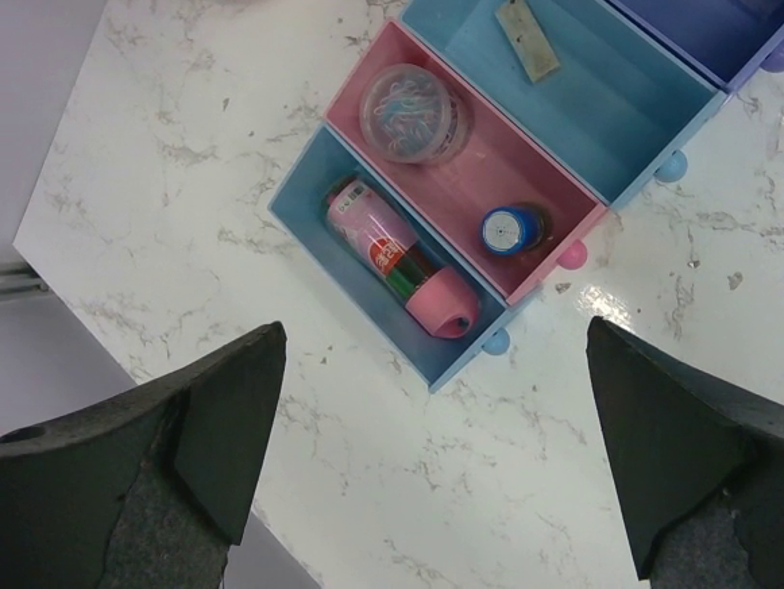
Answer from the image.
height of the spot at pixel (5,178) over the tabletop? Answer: 30 mm
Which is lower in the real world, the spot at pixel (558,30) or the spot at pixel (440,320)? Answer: the spot at pixel (558,30)
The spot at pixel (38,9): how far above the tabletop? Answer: 48 mm
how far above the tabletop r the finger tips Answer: 226 mm
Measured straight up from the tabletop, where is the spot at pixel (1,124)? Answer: 47 mm
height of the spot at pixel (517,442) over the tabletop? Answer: 0 mm
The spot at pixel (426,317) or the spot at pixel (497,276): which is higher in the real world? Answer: the spot at pixel (497,276)
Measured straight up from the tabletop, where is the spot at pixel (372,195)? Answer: 40 mm
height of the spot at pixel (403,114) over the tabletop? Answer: 53 mm
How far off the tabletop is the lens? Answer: 361 mm
